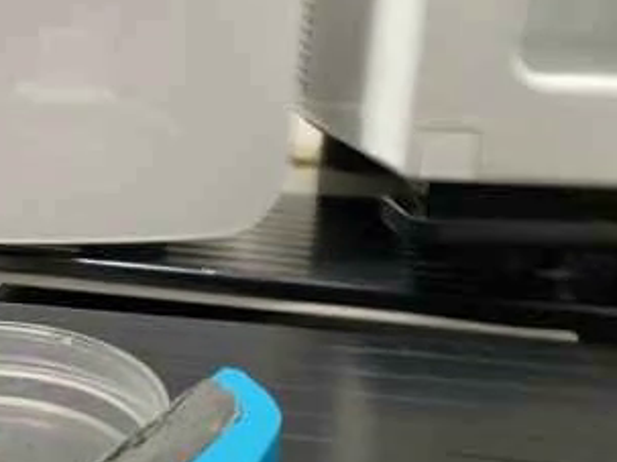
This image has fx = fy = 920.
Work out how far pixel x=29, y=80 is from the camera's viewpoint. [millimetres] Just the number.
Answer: 341
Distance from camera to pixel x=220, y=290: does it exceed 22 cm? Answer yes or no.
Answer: yes
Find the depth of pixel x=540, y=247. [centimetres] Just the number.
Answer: 36.5
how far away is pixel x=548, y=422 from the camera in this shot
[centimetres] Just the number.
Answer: 24.9
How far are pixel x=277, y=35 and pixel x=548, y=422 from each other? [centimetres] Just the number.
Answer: 17.2
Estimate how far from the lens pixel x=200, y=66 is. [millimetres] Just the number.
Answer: 347
